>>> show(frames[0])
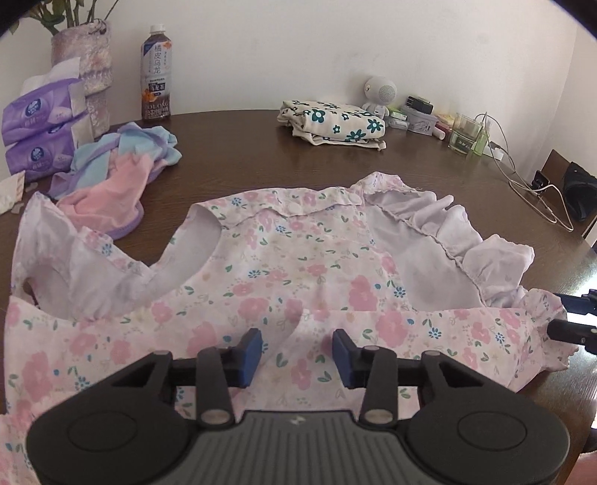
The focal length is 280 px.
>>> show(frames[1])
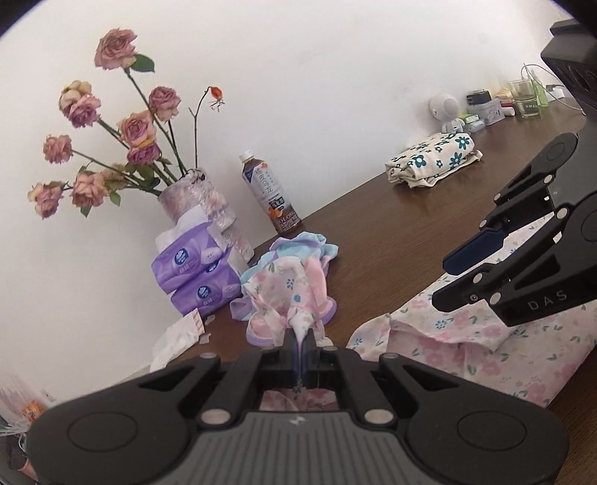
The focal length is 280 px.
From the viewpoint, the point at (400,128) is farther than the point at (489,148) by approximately 17.7 cm.
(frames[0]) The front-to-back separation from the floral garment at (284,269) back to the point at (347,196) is 7.8 cm.
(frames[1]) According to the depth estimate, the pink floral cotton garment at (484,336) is 16.8 cm from the camera.
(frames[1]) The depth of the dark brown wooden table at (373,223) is 45.1 cm.
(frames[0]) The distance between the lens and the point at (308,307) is 18.4 cm.
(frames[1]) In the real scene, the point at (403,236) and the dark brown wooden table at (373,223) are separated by 9.2 cm, point to point.
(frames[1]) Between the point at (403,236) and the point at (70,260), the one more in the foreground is the point at (403,236).
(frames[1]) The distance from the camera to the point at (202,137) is 57.8 cm.
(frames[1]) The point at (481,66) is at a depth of 55.5 cm.
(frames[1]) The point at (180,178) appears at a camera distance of 50.7 cm.
